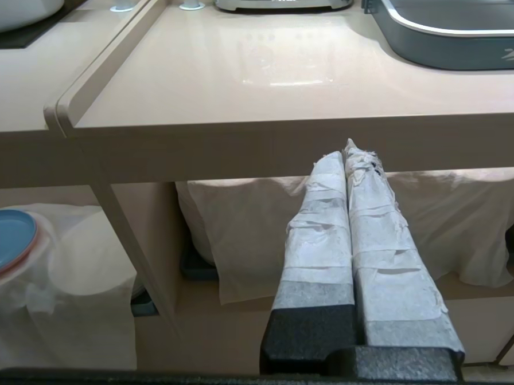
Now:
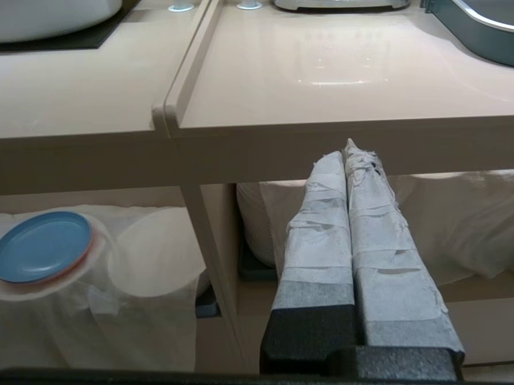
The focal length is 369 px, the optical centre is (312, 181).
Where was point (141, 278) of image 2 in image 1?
[80, 277]
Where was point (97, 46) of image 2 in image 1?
[24, 46]
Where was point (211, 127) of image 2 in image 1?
[106, 126]
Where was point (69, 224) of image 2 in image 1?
[15, 223]
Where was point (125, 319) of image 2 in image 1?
[62, 318]
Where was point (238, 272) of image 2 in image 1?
[180, 272]
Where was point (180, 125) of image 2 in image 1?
[76, 125]
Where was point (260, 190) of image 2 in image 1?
[189, 189]
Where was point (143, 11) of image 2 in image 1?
[85, 11]
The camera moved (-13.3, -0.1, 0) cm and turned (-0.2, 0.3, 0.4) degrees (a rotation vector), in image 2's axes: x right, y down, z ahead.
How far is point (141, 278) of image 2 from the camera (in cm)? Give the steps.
Same point in image 1: (80, 277)
Lens distortion: small
Without the rotation = (80, 277) rotated by (0.2, -0.3, -0.4) degrees = (78, 278)
Parallax in x = 78 - 141 = -63 px
Pixels from centre = 78 - 312 = -234 px
Depth = (focal length × move right - pixels from centre × move ahead) / parallax = (369 × (-13.3) - (-234) × 0) / (-63) = (-4907.7 - 0) / (-63) = -4907.7 / (-63) = 77.9 cm
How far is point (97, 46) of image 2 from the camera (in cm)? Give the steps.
Same point in image 1: (24, 46)
Lens distortion: small
Without the rotation = (24, 46) rotated by (0.2, -0.3, -0.4) degrees = (20, 46)
Parallax in x = 20 - 97 = -77 px
Pixels from centre = 20 - 312 = -292 px
Depth = (focal length × move right - pixels from centre × move ahead) / parallax = (369 × (-13.3) - (-292) × 0) / (-77) = (-4907.7 - 0) / (-77) = -4907.7 / (-77) = 63.7 cm
